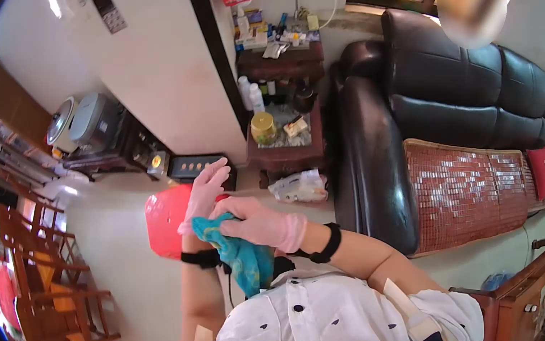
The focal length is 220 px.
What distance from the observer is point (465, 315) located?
12.9cm

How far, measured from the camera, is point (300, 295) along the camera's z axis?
269 mm

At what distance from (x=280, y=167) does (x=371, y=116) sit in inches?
17.50

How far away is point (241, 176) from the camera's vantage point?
136.7 cm

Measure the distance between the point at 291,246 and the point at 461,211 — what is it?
1.056 metres

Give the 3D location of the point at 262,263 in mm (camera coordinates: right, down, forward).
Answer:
(-21, 161, 363)

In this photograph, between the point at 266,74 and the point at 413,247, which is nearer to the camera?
the point at 413,247

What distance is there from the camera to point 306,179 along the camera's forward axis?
108.5 cm

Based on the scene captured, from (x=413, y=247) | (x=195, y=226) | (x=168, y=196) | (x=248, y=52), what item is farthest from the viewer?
(x=168, y=196)

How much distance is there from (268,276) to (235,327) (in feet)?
0.544

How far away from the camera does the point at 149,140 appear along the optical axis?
47.79 inches

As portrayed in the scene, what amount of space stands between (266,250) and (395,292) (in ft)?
0.719

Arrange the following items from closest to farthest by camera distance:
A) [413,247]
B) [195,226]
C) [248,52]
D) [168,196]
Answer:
[195,226]
[413,247]
[248,52]
[168,196]

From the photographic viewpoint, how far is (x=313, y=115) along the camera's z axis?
97.8 centimetres

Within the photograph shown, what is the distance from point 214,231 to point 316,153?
703 mm

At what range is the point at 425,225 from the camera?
0.827 metres

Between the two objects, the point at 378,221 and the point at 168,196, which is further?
the point at 168,196

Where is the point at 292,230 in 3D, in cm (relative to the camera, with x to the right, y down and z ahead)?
(2.9, 8.9, 32.1)

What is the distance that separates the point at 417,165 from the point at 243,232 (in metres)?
0.961

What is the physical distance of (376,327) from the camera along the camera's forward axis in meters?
0.177

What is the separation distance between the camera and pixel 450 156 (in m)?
0.906

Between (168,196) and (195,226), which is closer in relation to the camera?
(195,226)

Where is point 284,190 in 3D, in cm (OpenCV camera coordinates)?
(5.7, 10.1, 110.7)
